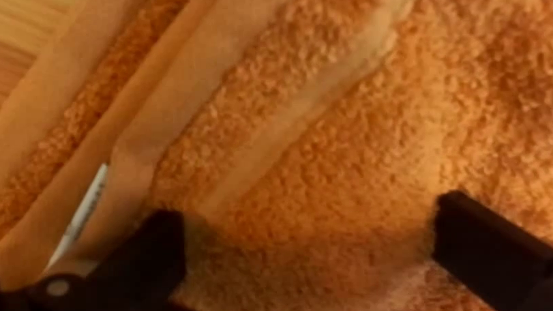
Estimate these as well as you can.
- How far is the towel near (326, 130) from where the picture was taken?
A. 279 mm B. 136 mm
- B. 136 mm
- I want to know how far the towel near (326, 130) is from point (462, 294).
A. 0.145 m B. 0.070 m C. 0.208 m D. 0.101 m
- B. 0.070 m
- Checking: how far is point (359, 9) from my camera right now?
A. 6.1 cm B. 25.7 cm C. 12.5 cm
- C. 12.5 cm
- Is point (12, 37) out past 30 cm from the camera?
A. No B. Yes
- A. No
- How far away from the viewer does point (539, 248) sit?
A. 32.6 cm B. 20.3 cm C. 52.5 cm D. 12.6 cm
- D. 12.6 cm
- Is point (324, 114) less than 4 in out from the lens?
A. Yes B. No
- B. No
